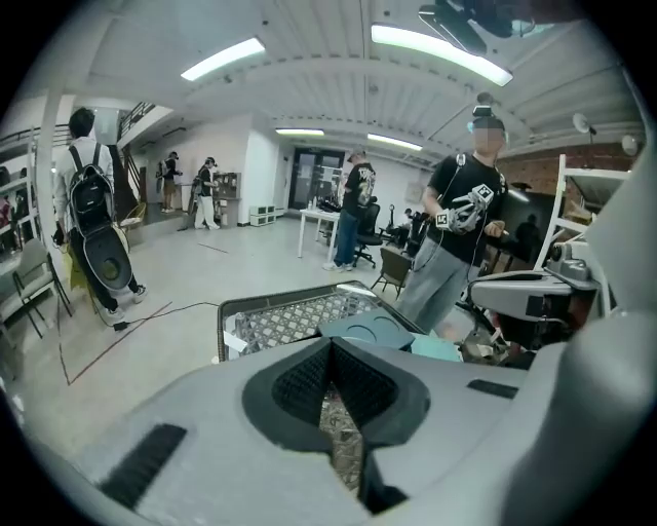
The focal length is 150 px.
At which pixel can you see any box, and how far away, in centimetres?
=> <364, 332>, 39 centimetres
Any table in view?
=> Yes
